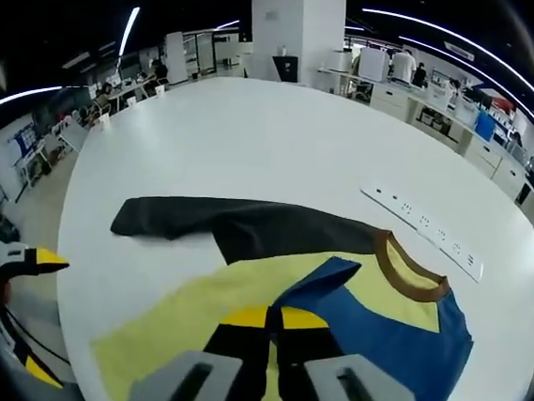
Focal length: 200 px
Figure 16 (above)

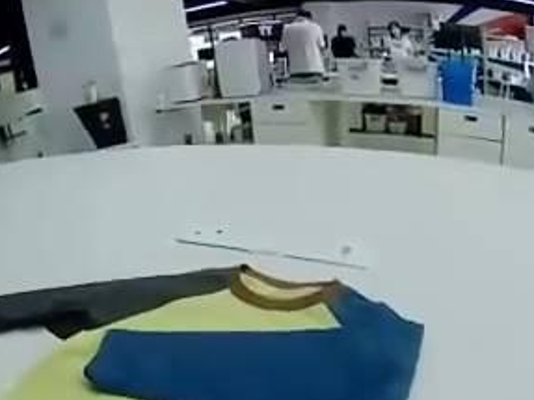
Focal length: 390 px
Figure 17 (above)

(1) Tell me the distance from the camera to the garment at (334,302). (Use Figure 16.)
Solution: Maybe 181 mm.
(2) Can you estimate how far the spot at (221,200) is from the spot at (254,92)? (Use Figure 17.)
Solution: approx 1925 mm
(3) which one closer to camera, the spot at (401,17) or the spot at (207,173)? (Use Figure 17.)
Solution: The spot at (207,173) sits closer.
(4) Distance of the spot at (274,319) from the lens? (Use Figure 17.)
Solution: Close to 396 mm.
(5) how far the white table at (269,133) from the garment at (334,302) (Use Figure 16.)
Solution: Somewhere around 429 mm.
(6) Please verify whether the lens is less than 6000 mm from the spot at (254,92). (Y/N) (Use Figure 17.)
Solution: Y
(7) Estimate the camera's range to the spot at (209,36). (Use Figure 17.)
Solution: Somewhere near 6204 mm.
